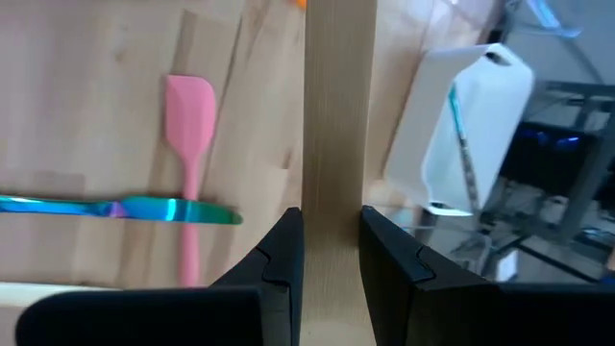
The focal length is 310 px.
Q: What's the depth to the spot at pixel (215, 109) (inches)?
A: roughly 10.5 inches
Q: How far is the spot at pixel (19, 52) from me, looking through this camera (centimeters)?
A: roughly 18.9 centimeters
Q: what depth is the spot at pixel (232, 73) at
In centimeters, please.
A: roughly 26.4 centimeters
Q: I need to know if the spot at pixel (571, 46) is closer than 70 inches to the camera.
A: no
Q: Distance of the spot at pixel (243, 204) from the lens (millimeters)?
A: roughly 312 millimeters
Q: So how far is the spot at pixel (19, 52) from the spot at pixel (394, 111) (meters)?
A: roughly 0.348 meters
